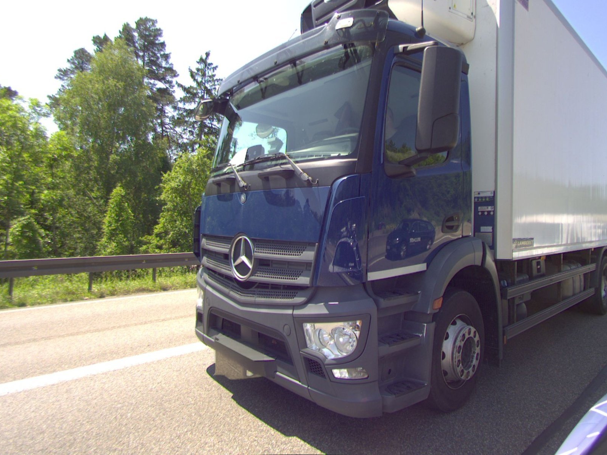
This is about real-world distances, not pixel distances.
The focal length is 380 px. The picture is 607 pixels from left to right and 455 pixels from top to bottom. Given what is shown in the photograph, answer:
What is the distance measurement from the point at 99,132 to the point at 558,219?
93.1 feet

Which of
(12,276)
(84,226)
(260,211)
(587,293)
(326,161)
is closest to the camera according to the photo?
(326,161)

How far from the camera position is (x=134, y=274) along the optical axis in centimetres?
966

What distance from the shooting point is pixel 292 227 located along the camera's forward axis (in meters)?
2.77

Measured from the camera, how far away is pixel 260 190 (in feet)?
10.2

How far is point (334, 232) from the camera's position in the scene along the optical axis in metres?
2.49

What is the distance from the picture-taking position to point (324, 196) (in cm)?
260

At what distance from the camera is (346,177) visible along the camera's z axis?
8.20 feet

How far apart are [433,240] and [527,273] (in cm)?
198

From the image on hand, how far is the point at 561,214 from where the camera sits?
4408 mm

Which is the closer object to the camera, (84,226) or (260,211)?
(260,211)

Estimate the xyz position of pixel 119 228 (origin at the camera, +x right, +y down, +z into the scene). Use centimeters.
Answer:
(-902, 2, 1841)

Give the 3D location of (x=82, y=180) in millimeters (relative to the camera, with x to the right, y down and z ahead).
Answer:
(-15674, -3247, 26609)

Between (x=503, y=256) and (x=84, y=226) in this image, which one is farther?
(x=84, y=226)

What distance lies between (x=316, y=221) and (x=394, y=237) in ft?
1.80

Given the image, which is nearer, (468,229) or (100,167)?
(468,229)

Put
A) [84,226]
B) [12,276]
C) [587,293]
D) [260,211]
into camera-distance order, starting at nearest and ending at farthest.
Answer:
[260,211], [587,293], [12,276], [84,226]

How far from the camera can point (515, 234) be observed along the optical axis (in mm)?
3530

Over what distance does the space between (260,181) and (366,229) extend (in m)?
1.13

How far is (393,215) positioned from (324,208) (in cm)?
48

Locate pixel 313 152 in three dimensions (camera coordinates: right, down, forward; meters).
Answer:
(0.07, -0.54, 2.80)

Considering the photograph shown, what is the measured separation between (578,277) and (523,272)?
2049 mm

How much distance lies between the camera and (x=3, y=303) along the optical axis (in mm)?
6856
